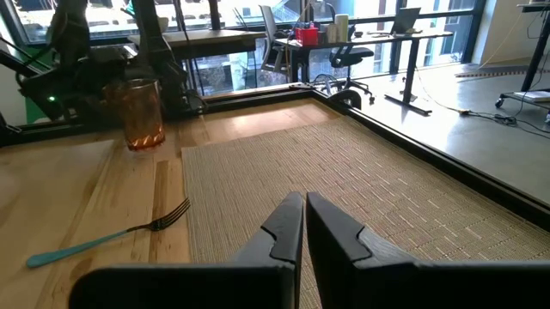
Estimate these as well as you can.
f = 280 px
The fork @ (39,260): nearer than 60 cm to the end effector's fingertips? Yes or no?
yes
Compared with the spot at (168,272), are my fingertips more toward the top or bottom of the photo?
top
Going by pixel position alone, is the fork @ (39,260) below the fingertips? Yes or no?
yes
